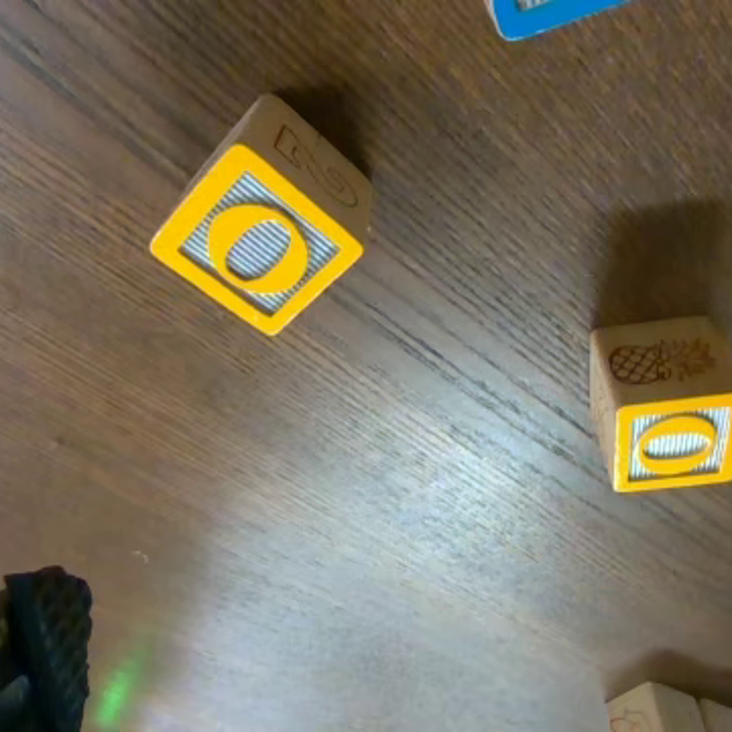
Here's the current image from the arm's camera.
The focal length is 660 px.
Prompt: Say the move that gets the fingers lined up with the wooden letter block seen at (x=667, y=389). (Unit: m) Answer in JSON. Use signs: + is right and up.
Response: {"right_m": 0.059, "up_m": 0.002}

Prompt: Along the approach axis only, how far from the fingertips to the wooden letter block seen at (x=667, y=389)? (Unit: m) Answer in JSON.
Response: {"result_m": 0.061}

